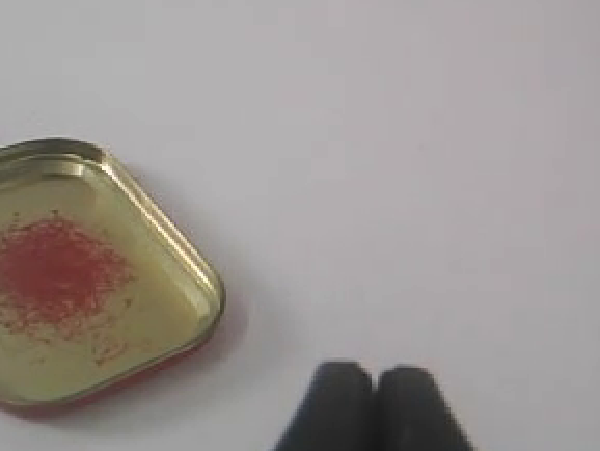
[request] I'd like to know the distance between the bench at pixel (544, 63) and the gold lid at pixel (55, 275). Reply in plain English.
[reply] About 27.1 cm apart.
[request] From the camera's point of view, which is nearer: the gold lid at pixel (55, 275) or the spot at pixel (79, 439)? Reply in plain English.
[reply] The spot at pixel (79, 439) is nearer.
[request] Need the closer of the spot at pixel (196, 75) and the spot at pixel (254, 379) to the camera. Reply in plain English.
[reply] I'd say the spot at pixel (254, 379).
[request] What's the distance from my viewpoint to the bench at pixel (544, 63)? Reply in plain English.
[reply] 51.7 cm.
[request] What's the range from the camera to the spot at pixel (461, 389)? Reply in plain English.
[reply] Roughly 34.9 cm.
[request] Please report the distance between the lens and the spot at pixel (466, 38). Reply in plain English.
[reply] 53.7 cm, roughly.
